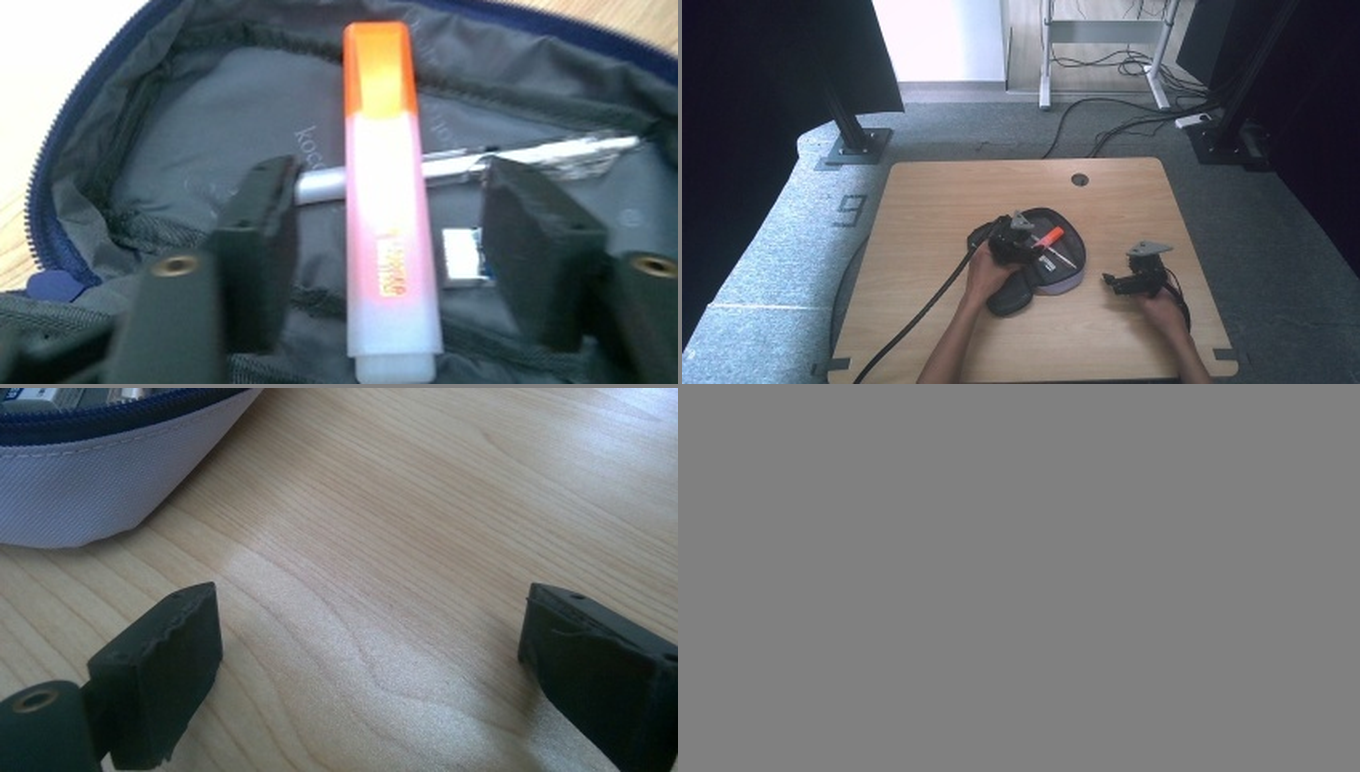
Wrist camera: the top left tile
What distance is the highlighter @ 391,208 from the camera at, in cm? 12.8
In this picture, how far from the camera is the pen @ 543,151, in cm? 15.4
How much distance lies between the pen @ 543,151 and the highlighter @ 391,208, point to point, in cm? 6.6
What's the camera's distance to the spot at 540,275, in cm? 7.8
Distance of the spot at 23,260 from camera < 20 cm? yes
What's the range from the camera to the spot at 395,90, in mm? 148
